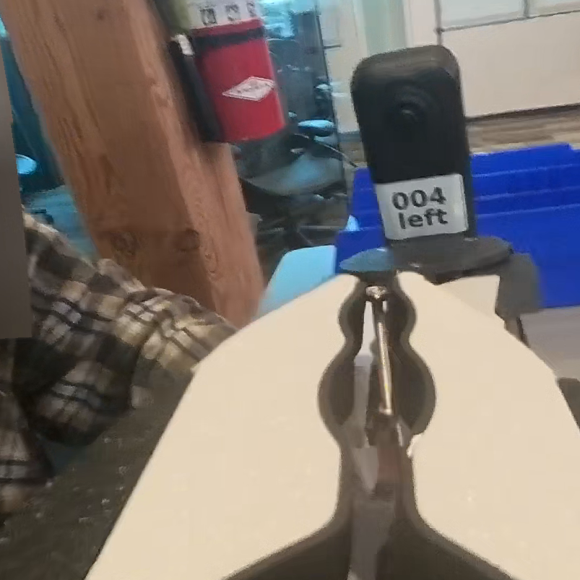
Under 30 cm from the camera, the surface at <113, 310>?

No.

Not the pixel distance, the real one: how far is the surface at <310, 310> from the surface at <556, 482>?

About 5.5 cm.

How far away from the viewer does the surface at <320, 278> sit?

The depth is 68.4 cm.

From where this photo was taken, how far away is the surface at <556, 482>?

The depth is 7.1 cm.

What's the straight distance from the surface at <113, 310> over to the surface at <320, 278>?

That's roughly 28.2 cm.

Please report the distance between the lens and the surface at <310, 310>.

Looks like 11.2 cm.

